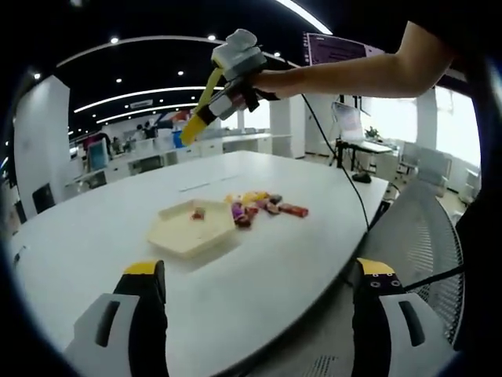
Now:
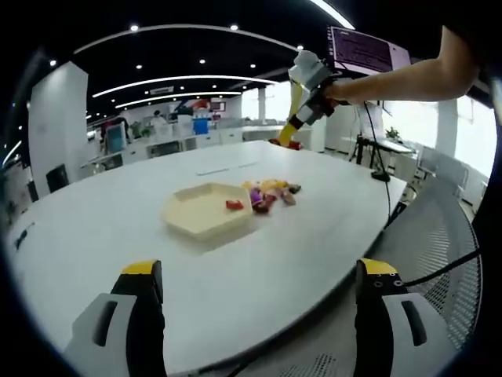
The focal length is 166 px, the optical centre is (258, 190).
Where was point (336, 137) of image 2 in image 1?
[315, 141]
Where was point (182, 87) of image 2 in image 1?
[161, 100]
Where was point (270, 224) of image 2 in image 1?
[254, 236]
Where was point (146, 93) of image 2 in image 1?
[126, 107]
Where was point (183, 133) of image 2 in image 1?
[163, 147]
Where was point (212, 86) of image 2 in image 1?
[190, 97]
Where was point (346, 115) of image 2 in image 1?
[324, 120]
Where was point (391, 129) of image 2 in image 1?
[371, 128]
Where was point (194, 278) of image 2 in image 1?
[186, 296]
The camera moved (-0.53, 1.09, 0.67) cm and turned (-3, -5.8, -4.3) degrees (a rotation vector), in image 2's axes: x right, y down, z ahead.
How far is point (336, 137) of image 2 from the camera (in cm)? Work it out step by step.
Match in image 1: (315, 141)
Lens distortion: too large to triangulate
Depth by eye ≈ 448.6 cm
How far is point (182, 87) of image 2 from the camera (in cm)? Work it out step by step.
Match in image 1: (161, 100)
Lens distortion: too large to triangulate
Depth by eye ≈ 489.0 cm
